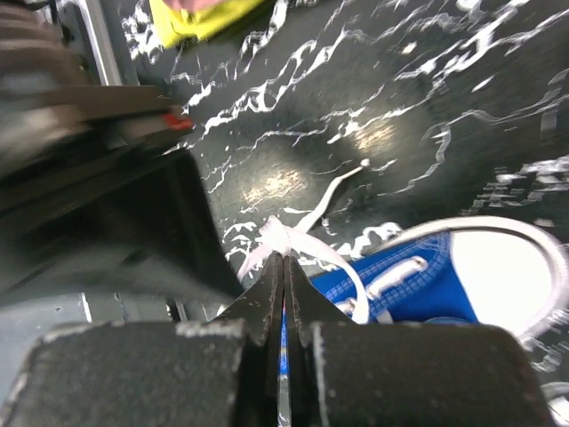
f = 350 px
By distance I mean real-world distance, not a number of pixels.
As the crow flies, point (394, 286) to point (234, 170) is 7.3 inches.
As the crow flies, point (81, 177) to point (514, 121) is 10.1 inches.
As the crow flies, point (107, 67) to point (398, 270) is 15.6 inches.
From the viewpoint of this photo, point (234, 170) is 12.9 inches away.
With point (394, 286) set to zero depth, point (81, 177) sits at -4.7 inches.
